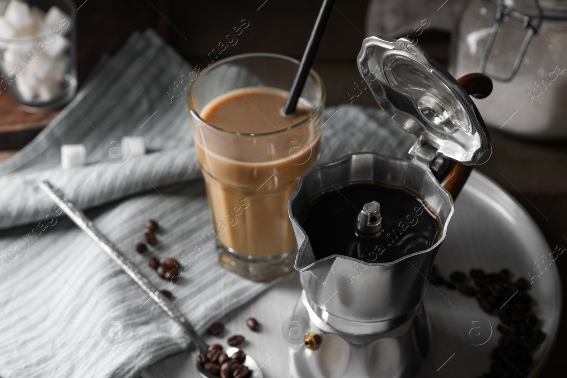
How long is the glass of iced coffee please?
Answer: 13.7 cm
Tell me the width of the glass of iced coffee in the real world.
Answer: 7.4 cm
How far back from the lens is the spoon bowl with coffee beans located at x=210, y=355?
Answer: 56.6 cm
